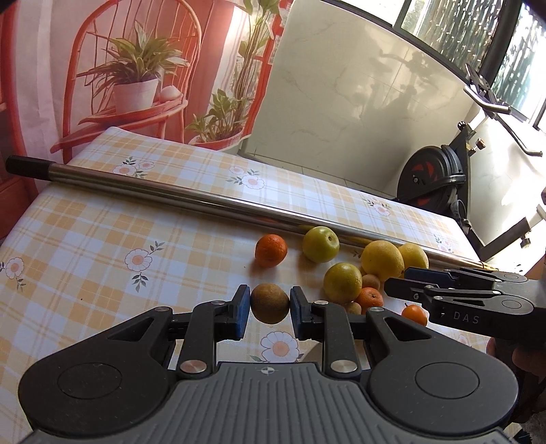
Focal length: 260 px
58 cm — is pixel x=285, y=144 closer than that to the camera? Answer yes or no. No.
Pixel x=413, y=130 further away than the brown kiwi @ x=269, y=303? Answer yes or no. Yes.
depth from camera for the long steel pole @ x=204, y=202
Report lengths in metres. Approx. 0.323 m.
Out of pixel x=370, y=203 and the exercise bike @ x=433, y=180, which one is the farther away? The exercise bike @ x=433, y=180.
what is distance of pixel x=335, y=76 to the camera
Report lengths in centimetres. Approx. 114.2 cm.
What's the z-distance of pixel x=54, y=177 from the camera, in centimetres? Approx. 27.8 cm.
